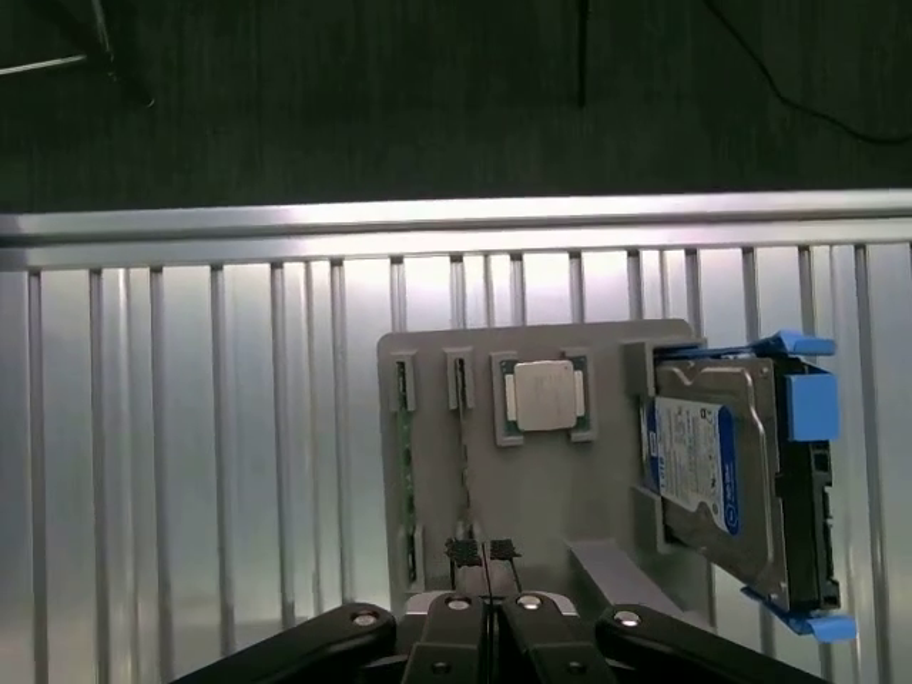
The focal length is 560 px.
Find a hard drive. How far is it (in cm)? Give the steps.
Pixel: (743, 485)
Endpoints: (731, 358), (745, 583)
Span in the image = √((745 - 731)² + (583 - 358)²) = 225 px
Real span ≈ 10.0 cm
Distance from the camera = focal length · real span / span in the image = 560 · 10.0 / 225 = 24.9 cm
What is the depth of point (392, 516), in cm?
36.2
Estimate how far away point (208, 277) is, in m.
0.370
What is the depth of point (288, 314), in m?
0.372
